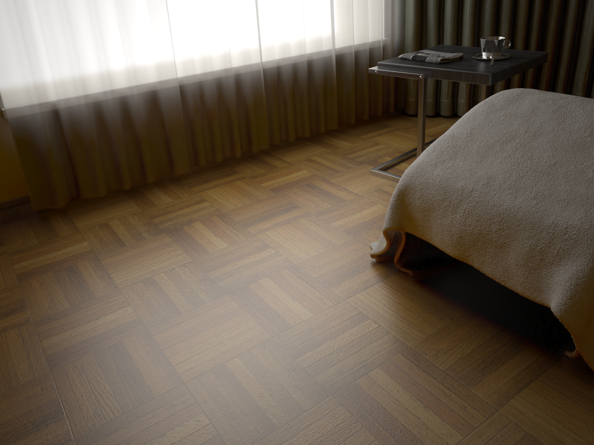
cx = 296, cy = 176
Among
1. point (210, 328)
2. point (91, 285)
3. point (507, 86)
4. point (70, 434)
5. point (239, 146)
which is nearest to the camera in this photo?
point (70, 434)

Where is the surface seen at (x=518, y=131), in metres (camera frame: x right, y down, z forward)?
(0.62, -0.12, 1.43)

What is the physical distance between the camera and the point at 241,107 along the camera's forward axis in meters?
2.60

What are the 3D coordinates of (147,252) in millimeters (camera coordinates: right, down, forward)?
(-545, 278, 1861)

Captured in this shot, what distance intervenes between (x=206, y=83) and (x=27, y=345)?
4.53 ft

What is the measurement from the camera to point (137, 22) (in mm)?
2183

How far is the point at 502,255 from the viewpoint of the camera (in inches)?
48.9

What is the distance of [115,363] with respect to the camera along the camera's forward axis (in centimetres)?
134

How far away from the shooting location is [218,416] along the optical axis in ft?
3.80

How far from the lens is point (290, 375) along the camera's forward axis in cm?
126

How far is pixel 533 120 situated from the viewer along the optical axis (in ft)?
4.74

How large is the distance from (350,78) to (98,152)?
1.43 meters

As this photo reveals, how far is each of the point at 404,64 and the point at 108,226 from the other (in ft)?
4.54

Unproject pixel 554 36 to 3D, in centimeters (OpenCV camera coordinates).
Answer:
(146, -79, 291)

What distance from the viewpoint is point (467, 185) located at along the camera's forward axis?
53.1 inches

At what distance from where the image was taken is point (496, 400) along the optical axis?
1.15m

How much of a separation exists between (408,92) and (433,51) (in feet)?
2.96

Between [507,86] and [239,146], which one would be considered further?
[507,86]

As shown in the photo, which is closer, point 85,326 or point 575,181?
point 575,181

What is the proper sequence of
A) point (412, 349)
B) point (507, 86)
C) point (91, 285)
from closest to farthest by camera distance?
point (412, 349), point (91, 285), point (507, 86)

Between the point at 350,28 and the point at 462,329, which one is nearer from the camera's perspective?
the point at 462,329

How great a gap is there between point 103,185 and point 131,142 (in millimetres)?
227

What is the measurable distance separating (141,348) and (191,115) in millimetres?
1295
